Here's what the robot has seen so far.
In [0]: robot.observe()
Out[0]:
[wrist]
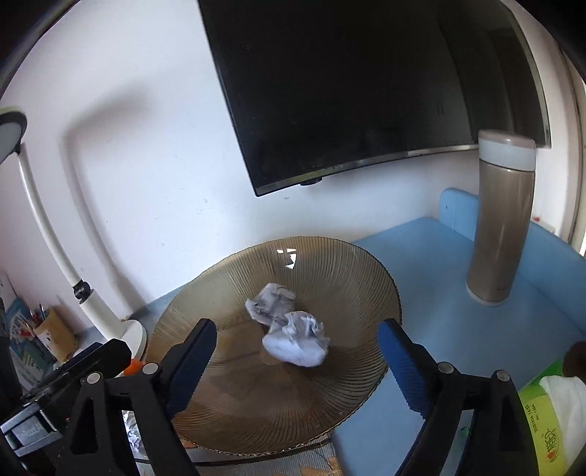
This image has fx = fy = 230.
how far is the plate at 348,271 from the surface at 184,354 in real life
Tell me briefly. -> Straight line: 0.206 metres.
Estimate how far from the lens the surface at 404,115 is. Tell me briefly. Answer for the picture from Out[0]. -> It's roughly 0.208 metres from the lens.
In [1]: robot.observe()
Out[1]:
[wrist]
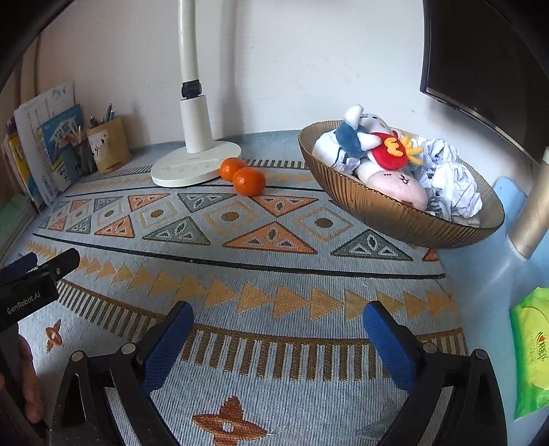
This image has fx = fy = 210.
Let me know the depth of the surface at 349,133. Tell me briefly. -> Approximately 0.157 metres.
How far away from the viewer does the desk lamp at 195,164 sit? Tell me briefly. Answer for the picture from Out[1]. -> The desk lamp at 195,164 sits about 0.294 metres away.
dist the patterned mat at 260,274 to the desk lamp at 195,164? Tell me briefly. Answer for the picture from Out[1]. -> Around 0.220 metres.
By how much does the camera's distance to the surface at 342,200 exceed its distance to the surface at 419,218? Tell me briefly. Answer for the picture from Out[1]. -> Approximately 0.056 metres.
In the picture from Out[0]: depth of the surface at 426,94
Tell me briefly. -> Depth: 0.195 metres.
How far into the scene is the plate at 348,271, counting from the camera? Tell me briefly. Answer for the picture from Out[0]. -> The plate at 348,271 sits about 0.252 metres away.
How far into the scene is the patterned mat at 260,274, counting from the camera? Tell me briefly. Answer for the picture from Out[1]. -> Roughly 0.173 metres.
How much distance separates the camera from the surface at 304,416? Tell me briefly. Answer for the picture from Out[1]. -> 0.094 metres, roughly.
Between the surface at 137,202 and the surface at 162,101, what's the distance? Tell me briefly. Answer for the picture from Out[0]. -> It comes to 0.162 metres.
